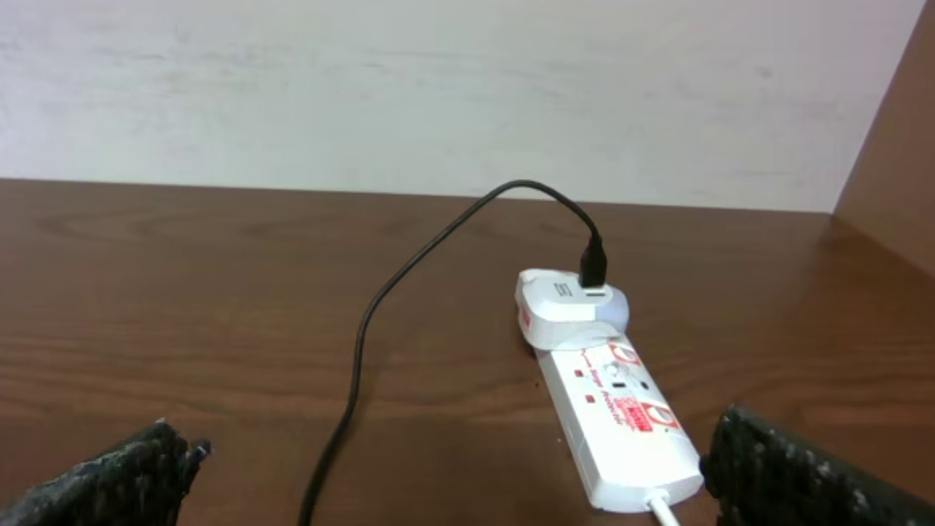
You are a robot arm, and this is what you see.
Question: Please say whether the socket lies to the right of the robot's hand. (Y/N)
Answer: Y

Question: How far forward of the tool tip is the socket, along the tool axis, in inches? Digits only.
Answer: 6.5

